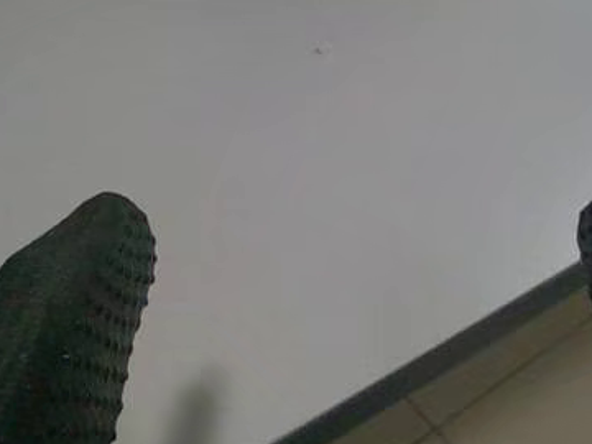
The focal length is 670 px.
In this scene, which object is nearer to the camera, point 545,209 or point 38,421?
point 38,421

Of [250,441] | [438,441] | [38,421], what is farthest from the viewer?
[438,441]

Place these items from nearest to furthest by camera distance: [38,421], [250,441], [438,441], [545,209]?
[38,421] < [250,441] < [545,209] < [438,441]

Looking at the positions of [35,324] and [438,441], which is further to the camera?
[438,441]

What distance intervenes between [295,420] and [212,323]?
4.1cm

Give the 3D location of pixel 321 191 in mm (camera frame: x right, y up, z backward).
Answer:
(9, 11, -242)

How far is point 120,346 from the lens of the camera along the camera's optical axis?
0.288 ft

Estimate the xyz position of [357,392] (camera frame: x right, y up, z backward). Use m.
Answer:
(0.017, -0.045, -0.183)

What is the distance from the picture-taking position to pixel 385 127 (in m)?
0.27

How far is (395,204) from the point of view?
0.23 metres

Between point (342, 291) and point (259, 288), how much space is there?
1.03 inches

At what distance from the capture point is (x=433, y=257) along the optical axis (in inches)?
8.38

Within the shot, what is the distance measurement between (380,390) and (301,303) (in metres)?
0.04

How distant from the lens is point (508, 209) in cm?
22.5

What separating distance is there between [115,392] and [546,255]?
0.16m

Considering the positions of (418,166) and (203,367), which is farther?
(418,166)

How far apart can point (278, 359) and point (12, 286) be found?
12.6 cm

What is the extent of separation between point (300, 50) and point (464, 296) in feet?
0.55

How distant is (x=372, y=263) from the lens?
214mm

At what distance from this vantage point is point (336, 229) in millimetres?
227

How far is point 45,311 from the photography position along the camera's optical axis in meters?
0.07

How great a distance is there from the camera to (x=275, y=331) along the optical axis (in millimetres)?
200

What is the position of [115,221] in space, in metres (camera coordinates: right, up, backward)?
(-0.024, 0.000, -0.090)
